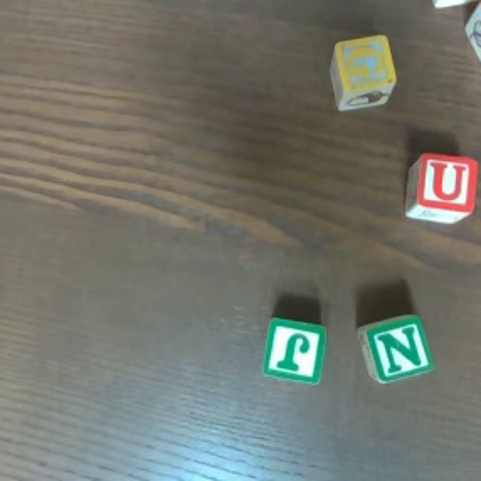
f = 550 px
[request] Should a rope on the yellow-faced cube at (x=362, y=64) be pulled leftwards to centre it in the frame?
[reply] yes
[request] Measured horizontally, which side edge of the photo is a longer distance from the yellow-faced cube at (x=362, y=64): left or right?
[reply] left
